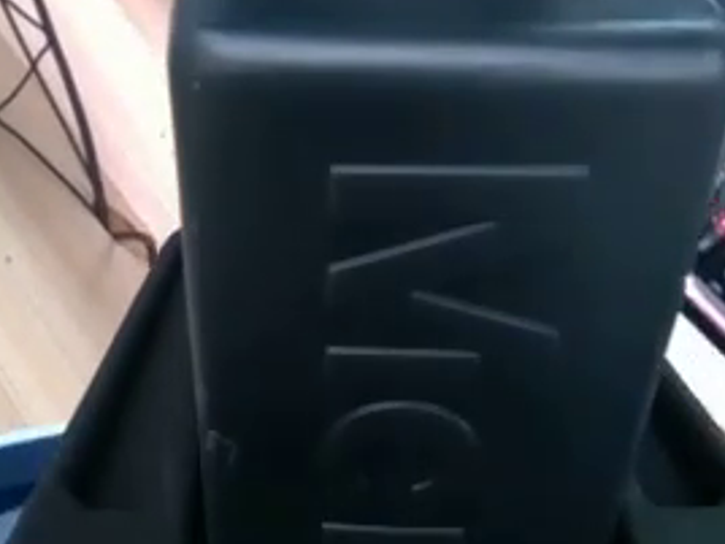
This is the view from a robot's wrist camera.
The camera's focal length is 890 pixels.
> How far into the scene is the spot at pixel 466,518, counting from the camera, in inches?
around 3.0in
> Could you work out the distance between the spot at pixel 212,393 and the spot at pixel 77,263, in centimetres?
around 35.9cm
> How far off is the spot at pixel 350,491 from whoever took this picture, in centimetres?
around 7.3cm
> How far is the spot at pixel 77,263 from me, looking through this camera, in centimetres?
around 40.5cm
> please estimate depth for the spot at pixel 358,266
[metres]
around 0.062m
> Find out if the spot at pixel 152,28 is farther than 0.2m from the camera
yes
